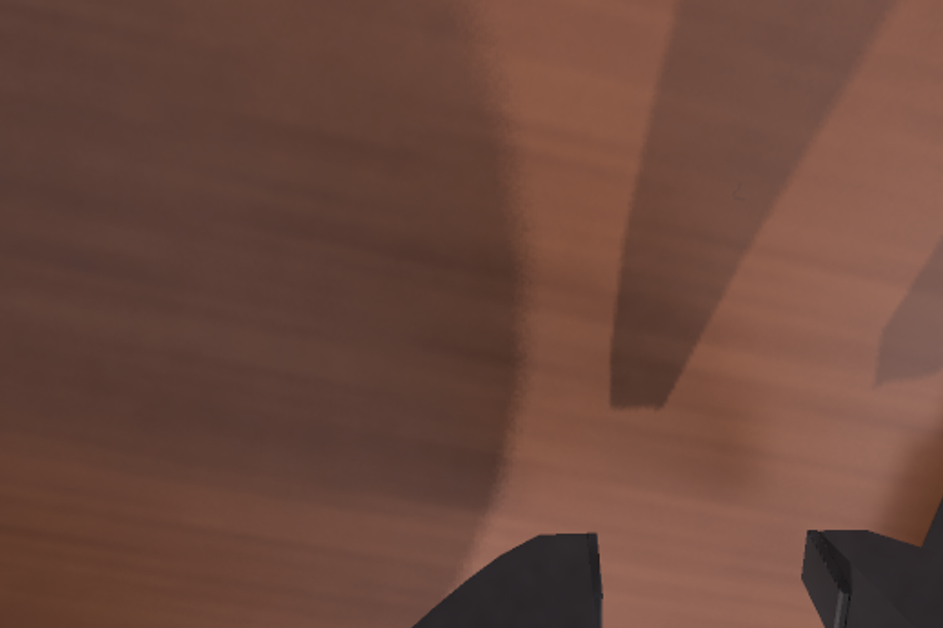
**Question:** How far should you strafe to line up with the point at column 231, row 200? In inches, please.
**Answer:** 2.5 in left

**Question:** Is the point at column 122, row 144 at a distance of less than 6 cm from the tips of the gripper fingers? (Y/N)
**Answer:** N

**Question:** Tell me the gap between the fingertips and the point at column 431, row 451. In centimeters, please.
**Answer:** about 4.2 cm

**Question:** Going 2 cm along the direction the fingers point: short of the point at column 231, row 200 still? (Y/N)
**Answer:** N

